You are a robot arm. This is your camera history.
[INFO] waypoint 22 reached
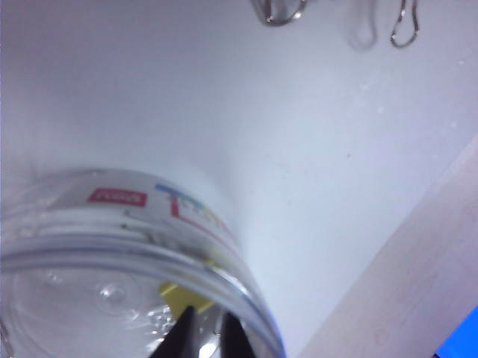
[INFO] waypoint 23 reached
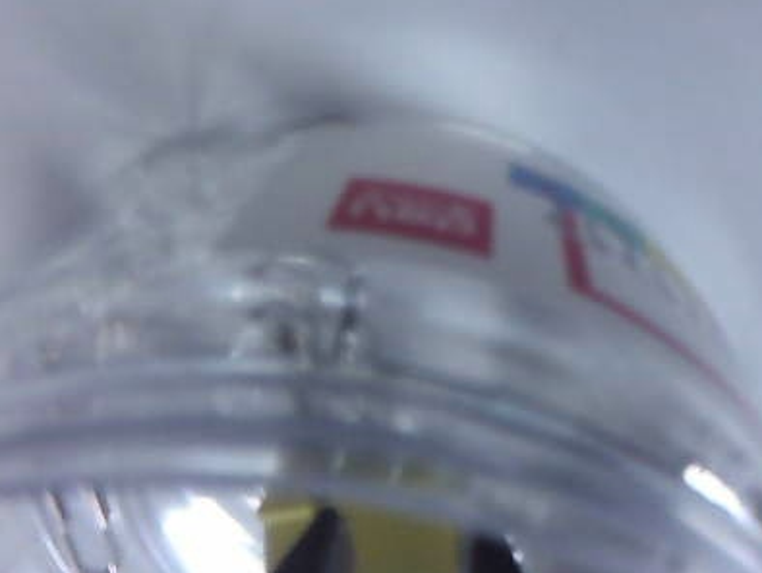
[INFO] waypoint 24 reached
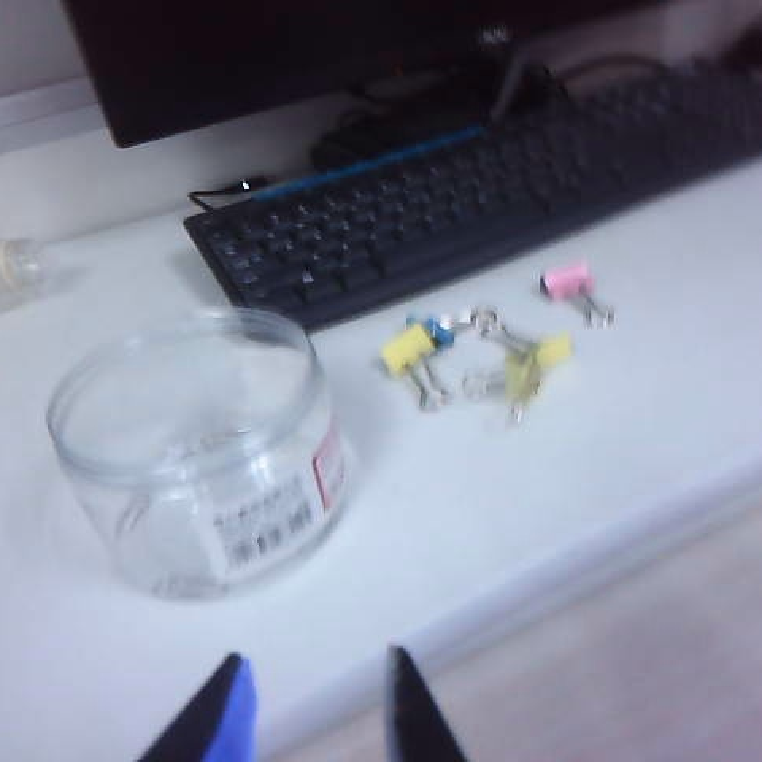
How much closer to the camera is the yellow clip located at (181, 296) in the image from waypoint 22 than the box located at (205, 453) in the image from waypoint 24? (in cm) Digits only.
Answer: 9.8
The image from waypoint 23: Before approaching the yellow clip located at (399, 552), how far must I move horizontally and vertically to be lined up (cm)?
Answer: left by 0.3 and down by 1.5
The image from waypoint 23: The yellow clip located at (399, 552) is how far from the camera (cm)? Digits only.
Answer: 11.0
